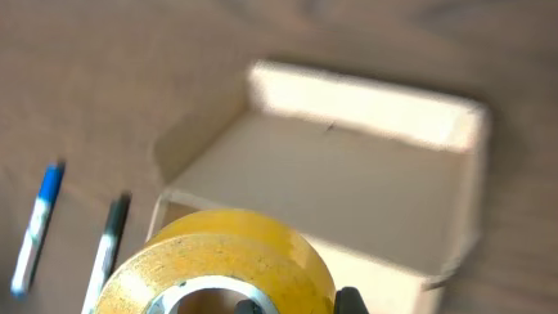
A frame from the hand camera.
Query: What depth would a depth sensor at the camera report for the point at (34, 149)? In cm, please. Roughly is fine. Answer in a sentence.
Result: The depth is 47 centimetres.
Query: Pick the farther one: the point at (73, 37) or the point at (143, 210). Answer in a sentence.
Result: It would be the point at (73, 37).
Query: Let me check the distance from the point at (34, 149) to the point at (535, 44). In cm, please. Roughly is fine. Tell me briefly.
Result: Around 51 centimetres.
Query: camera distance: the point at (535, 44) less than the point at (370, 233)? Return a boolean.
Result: false
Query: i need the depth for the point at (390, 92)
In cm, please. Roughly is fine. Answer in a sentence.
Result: Its depth is about 35 centimetres.
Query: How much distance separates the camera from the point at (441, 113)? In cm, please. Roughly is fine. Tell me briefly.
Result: 34 centimetres, roughly.
